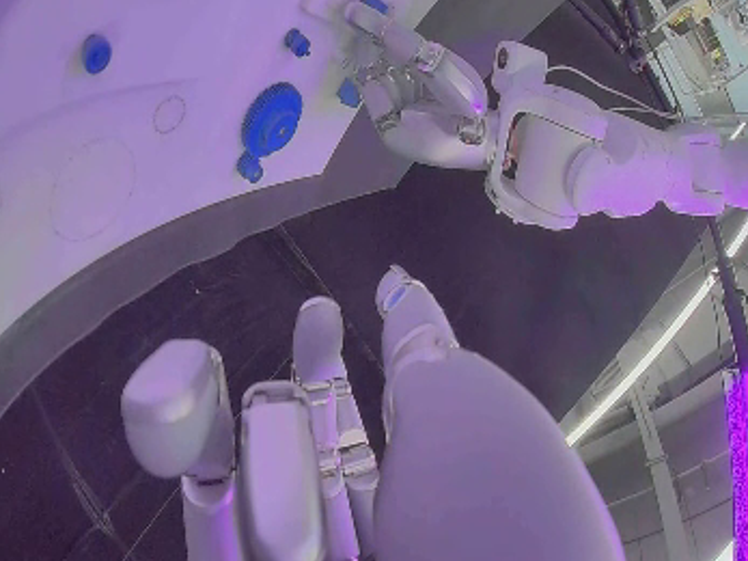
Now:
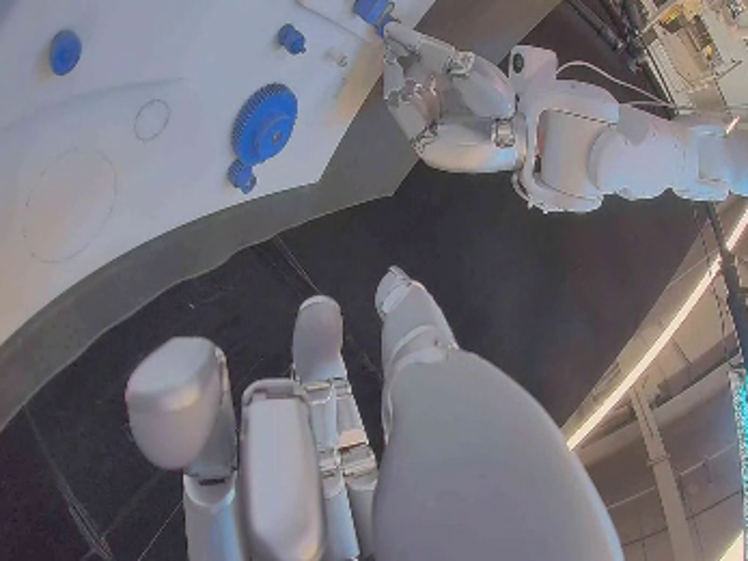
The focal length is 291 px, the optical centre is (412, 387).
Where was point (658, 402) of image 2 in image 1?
[657, 403]
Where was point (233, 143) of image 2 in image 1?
[243, 136]
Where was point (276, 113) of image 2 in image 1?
[283, 109]
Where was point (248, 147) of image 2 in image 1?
[256, 141]
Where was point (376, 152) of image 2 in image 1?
[378, 146]
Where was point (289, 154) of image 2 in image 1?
[294, 147]
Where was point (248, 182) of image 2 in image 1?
[256, 173]
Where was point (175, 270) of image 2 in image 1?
[186, 253]
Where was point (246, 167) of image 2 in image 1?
[254, 159]
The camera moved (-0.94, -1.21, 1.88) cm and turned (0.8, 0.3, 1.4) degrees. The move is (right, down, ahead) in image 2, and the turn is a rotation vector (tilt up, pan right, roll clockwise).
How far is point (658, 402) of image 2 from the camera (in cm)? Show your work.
Match in image 1: (657, 403)
Lens distortion: too large to triangulate
Estimated depth ≈ 245.1 cm
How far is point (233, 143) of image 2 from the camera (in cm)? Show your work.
Match in image 1: (243, 136)
Lens distortion: too large to triangulate
Estimated depth ≈ 17.3 cm
